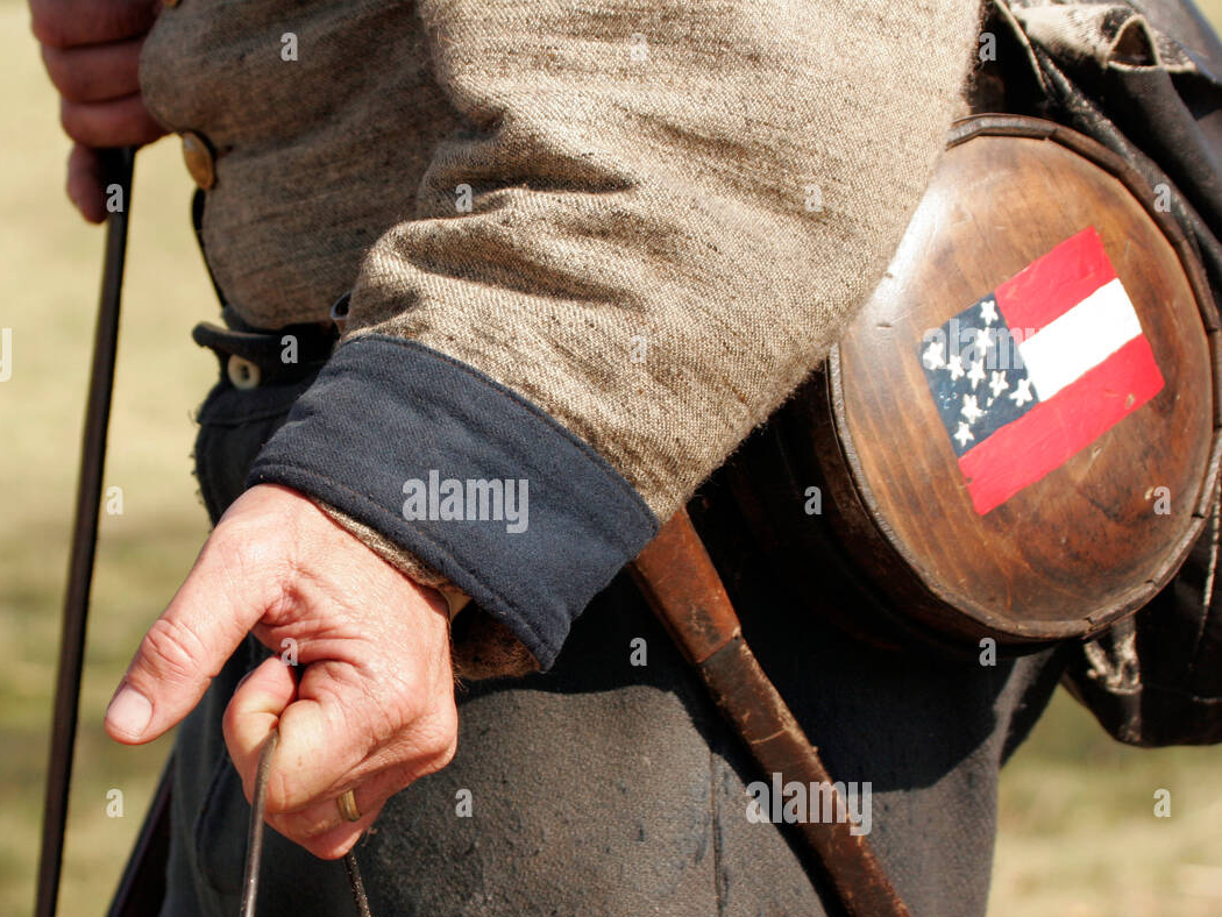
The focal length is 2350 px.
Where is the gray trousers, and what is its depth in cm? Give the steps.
Location: (605, 818)
Edges: (173, 848), (990, 795)
Span in the image = √((990 - 173)² + (848 - 795)²) = 819 px
Physical span ≈ 39.0 cm
Depth = focal length × physical span / span in the image = 2350 × 39.0 / 819 = 111.9 cm
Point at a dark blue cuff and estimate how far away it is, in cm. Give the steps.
Location: (463, 482)
Edges: (308, 391), (615, 573)
Span in the image = √((615 - 308)² + (573 - 391)²) = 357 px
Physical span ≈ 14.7 cm
Depth = focal length × physical span / span in the image = 2350 × 14.7 / 357 = 96.8 cm
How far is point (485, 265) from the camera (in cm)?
98.3
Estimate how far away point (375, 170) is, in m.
1.111
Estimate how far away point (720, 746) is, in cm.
111.7
